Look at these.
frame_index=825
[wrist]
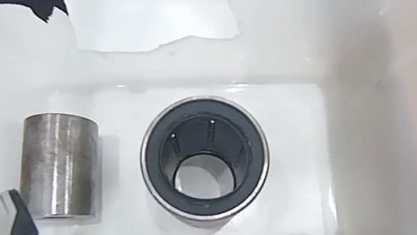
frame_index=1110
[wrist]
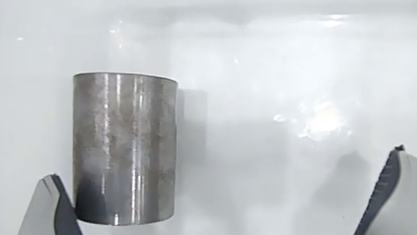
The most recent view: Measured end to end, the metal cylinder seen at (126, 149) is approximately 0.050 meters.
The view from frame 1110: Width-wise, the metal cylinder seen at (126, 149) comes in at 0.035 meters.
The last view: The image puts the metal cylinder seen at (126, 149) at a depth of 0.121 meters.
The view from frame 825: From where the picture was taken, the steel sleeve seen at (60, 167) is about 0.178 meters away.
